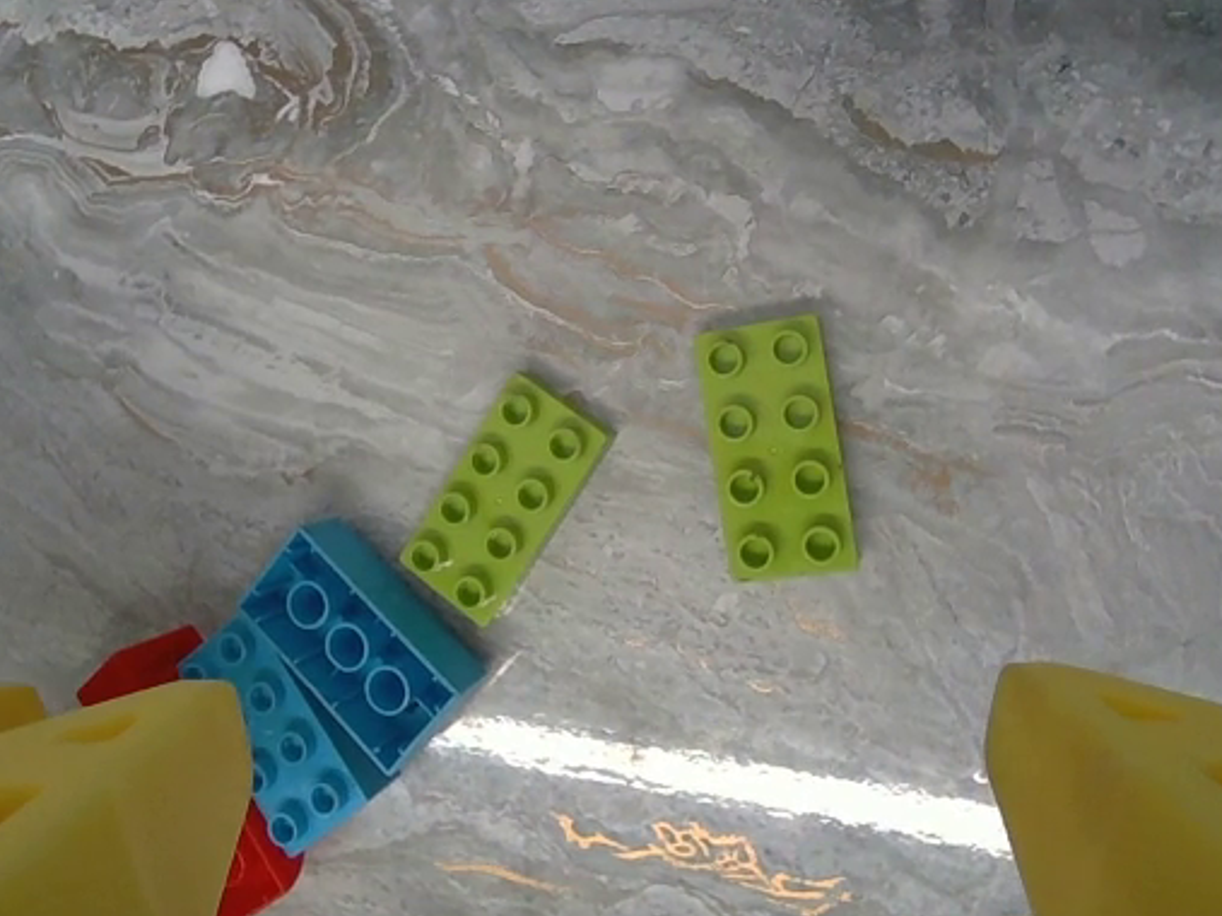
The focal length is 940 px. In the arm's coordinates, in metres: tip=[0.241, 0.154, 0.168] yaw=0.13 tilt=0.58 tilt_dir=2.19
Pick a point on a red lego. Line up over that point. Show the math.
Red lego: pixel (261, 876)
Spot straight below the gripper: (787, 536)
Offset right in the image: about -0.144 m
Offset up in the image: about -0.094 m
Image right, in the arm's axes = (cos(yaw), sin(yaw)) = (cos(0.13), sin(0.13)) = (0.992, 0.130)
Image up, in the arm's axes = (-sin(yaw), cos(yaw)) = (-0.130, 0.992)
Move = offset right * image right + offset up * image up = -0.144 * (0.992, 0.130) + (-0.094) * (-0.130, 0.992) = (-0.131, -0.112) m
Target = tip + move = (0.241, 0.154) + (-0.131, -0.112) = (0.110, 0.042) m
Distance to move = sqrt((-0.131)^2 + (-0.112)^2) = 0.172 m
Already lined up (within 0.02 m)? 0.172 >= 0.02, so no
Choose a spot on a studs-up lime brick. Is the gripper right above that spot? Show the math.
Studs-up lime brick: pixel (777, 449)
Spot straight below the gripper: (787, 536)
Offset right in the image: about -0.002 m
Offset up in the image: about 0.021 m
Image right, in the arm's axes = (cos(yaw), sin(yaw)) = (cos(0.13), sin(0.13)) = (0.992, 0.130)
Image up, in the arm's axes = (-sin(yaw), cos(yaw)) = (-0.130, 0.992)
Move = offset right * image right + offset up * image up = -0.002 * (0.992, 0.130) + 0.021 * (-0.130, 0.992) = (-0.005, 0.021) m
Target = tip + move = (0.241, 0.154) + (-0.005, 0.021) = (0.236, 0.175) m
Distance to move = sqrt((-0.005)^2 + 0.021^2) = 0.022 m
Lined up (within 0.02 m)? 0.022 >= 0.02, so no
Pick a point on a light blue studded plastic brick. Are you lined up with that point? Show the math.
Light blue studded plastic brick: pixel (374, 654)
Spot straight below the gripper: (787, 536)
Offset right in the image: about -0.109 m
Offset up in the image: about -0.032 m
Image right, in the arm's axes = (cos(yaw), sin(yaw)) = (cos(0.13), sin(0.13)) = (0.992, 0.130)
Image up, in the arm's axes = (-sin(yaw), cos(yaw)) = (-0.130, 0.992)
Move = offset right * image right + offset up * image up = -0.109 * (0.992, 0.130) + (-0.032) * (-0.130, 0.992) = (-0.104, -0.046) m
Target = tip + move = (0.241, 0.154) + (-0.104, -0.046) = (0.137, 0.108) m
Distance to move = sqrt((-0.104)^2 + (-0.046)^2) = 0.114 m
Lined up (within 0.02 m)? 0.114 >= 0.02, so no
